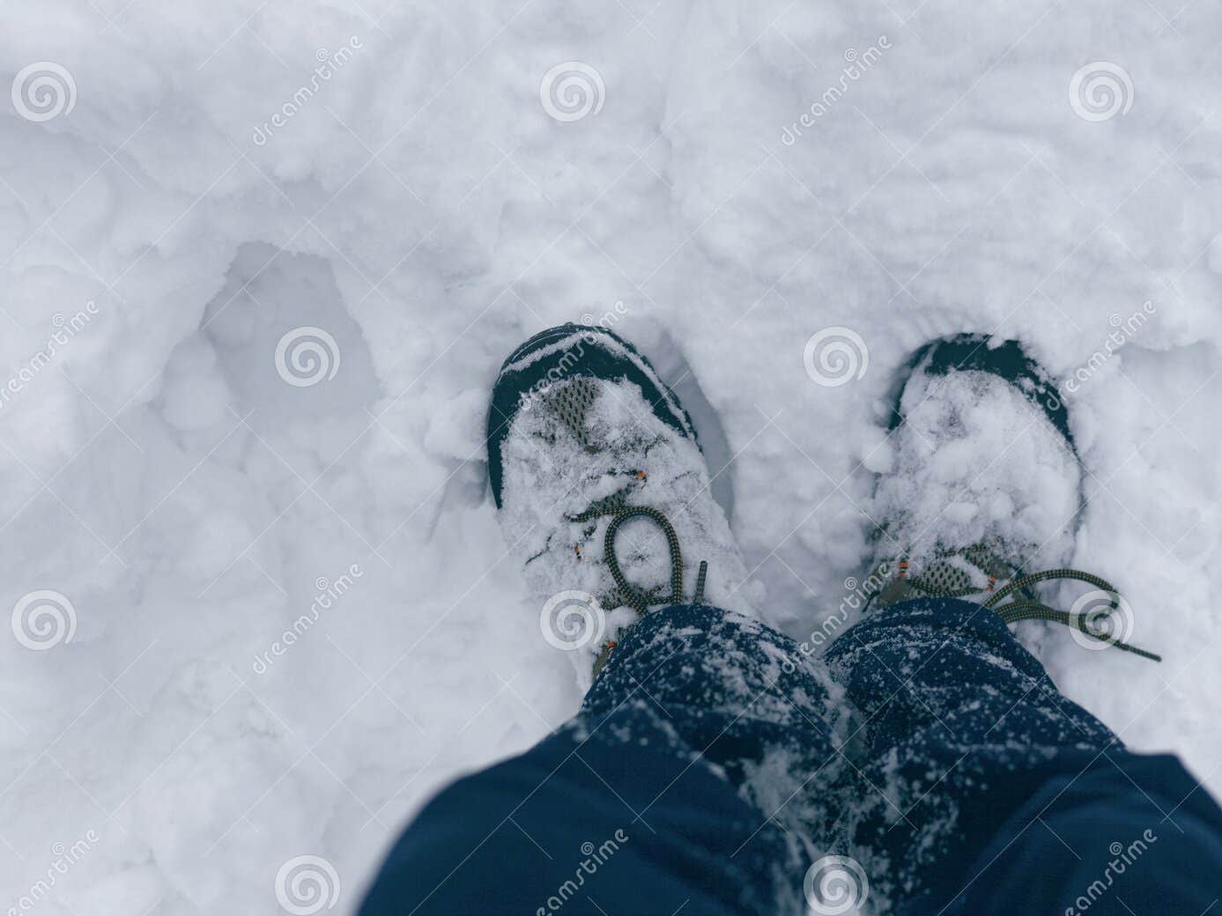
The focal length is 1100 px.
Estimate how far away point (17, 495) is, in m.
0.580
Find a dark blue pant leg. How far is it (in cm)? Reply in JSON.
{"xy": [636, 805], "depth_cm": 39.9}
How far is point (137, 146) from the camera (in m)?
0.576
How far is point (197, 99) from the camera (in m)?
0.563
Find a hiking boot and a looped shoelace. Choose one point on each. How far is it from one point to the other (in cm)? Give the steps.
Hiking boot: pixel (603, 492), depth: about 63.7 cm
Looped shoelace: pixel (1033, 605), depth: about 61.3 cm
Offset in the image plane: about 25.0 cm
Depth offset = 63.7 - 61.3 = 2.4 cm
Straight-line distance = sqrt(offset in the image plane^2 + depth offset^2) = sqrt(25.0^2 + 2.4^2) = 25.1 cm
